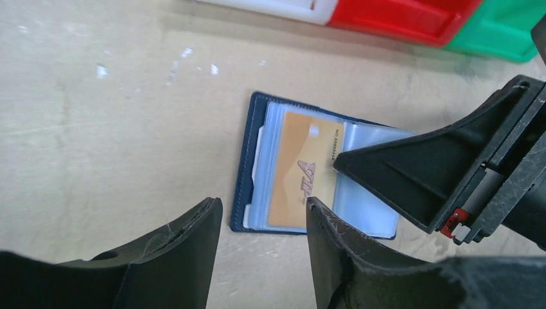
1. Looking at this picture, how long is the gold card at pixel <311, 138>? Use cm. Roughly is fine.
Roughly 8 cm at its longest.
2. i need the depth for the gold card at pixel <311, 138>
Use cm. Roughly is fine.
About 21 cm from the camera.
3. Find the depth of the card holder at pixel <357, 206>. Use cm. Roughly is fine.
I'd say 24 cm.
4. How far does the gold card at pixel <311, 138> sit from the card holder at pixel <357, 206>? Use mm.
Just about 75 mm.
